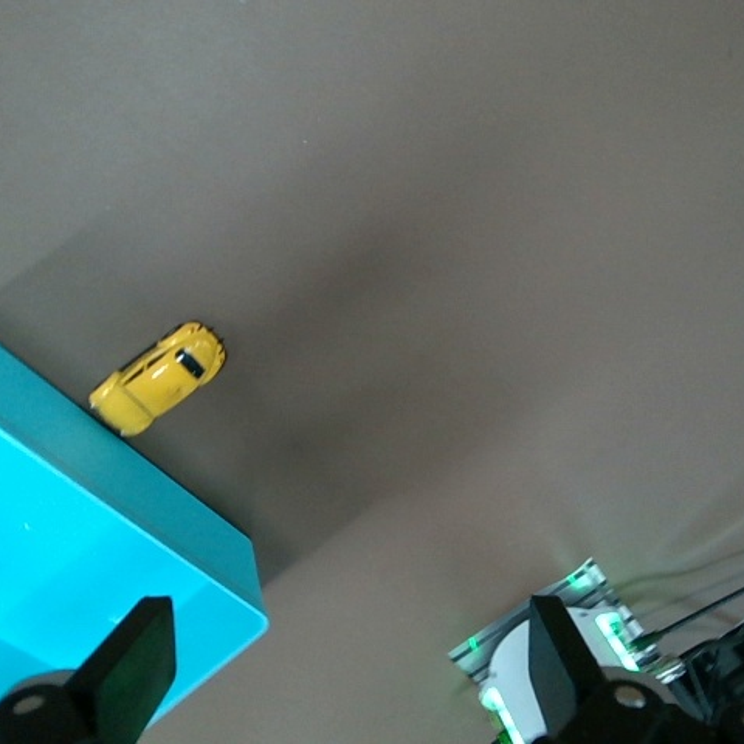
Depth-wise, along the approach, the car near 157,378 lies in front of the fingers by 0.28 m.
The off-center distance of the car near 157,378 from the gripper centerline is 0.16 m to the left.
To be aimed dead at the car near 157,378, I should move in my camera view up.
